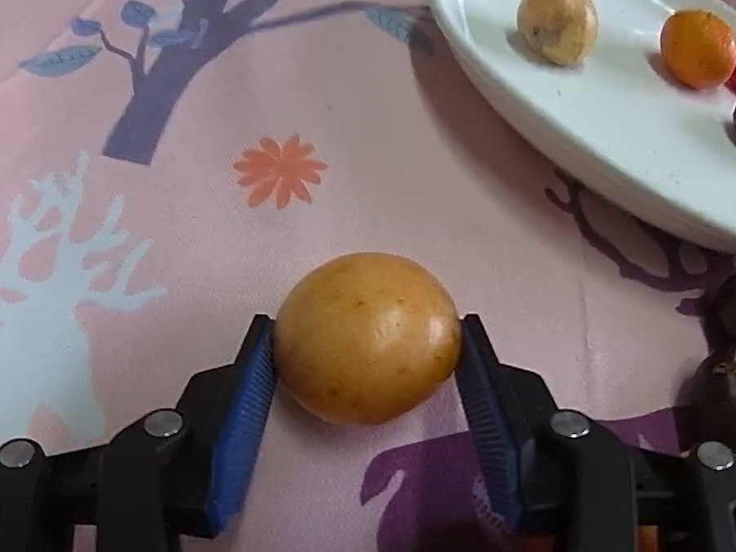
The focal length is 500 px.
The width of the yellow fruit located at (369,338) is 4 centimetres.
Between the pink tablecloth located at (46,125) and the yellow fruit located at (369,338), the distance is 17 centimetres.
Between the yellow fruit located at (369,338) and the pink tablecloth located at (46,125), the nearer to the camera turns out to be the yellow fruit.
